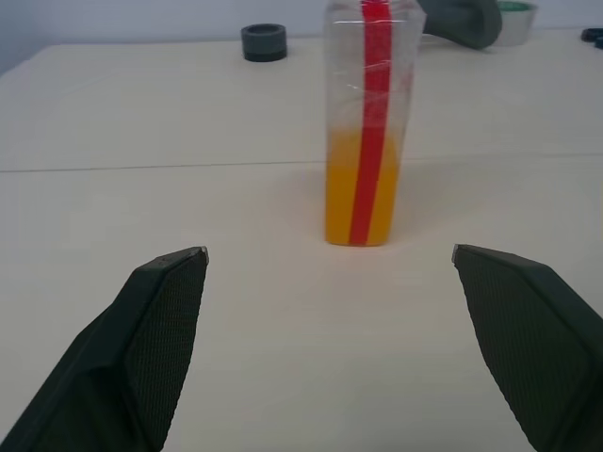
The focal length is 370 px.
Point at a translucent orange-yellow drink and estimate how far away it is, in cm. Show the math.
Pixel: (347, 194)
Edges: (326, 123), (407, 123)
Apparent size = 407 − 326 = 81 px
Actual size ≈ 4.1 cm
Depth = focal length × actual size / apparent size = 370 × 4.1 / 81 = 18.7 cm
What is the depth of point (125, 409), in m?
0.06
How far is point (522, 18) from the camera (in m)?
0.52
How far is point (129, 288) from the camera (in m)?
0.07
